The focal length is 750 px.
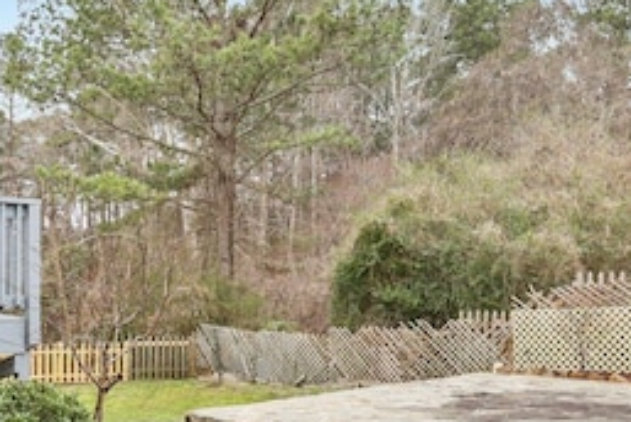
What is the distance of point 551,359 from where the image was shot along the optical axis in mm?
11412

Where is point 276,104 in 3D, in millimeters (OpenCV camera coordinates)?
(-924, -2362, 17241)

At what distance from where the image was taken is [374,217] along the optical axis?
543 inches

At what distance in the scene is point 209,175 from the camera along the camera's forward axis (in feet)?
55.8

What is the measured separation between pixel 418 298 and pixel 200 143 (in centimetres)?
695

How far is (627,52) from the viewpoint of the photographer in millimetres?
24562

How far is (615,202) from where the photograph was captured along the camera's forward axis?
1385 cm

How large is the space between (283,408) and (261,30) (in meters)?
11.1

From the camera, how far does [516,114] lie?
74.4 ft

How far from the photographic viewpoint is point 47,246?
14546 millimetres

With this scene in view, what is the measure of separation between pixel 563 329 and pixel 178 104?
9.19 meters

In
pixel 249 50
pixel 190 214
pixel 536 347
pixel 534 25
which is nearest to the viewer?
pixel 536 347

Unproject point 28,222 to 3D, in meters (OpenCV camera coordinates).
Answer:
(-2.11, 0.09, 5.38)

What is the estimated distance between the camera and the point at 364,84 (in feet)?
76.9

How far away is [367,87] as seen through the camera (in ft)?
78.1

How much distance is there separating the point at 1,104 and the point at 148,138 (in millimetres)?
7428

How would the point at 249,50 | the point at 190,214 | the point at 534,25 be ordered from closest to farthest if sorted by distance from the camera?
1. the point at 249,50
2. the point at 190,214
3. the point at 534,25

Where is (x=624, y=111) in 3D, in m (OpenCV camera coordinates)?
(9.17, -2.87, 23.35)

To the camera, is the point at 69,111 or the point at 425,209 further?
the point at 69,111

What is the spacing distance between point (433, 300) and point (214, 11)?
26.8 feet

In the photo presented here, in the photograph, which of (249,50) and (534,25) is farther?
(534,25)

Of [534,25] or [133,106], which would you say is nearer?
[133,106]

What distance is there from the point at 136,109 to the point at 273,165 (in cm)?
601
